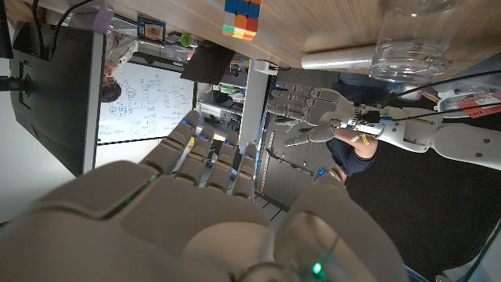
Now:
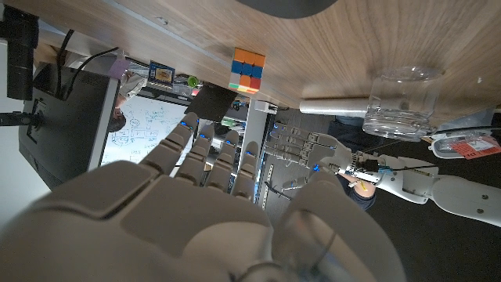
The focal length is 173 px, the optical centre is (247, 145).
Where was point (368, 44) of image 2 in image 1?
out of view
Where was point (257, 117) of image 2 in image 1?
[258, 79]
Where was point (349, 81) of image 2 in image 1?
[357, 22]
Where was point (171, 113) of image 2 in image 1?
[168, 81]
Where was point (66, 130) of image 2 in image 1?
[57, 93]
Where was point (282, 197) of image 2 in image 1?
[283, 163]
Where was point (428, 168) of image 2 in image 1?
[432, 115]
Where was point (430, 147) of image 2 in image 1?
[435, 107]
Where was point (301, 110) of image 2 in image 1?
[304, 67]
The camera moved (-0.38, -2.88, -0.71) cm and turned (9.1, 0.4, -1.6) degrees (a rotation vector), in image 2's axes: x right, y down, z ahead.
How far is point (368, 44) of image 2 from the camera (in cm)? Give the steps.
In image 1: out of view, so can't triangulate
Estimated depth: about 20.3 cm
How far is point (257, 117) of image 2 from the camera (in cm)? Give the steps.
In image 1: (258, 79)
Lens distortion: small
Without the rotation = (258, 79) rotated by (-9.1, -0.4, 1.6) degrees = (258, 109)
Shift in y = 109 - 117 = -8 px, too small to triangulate
Estimated depth: about 203.0 cm
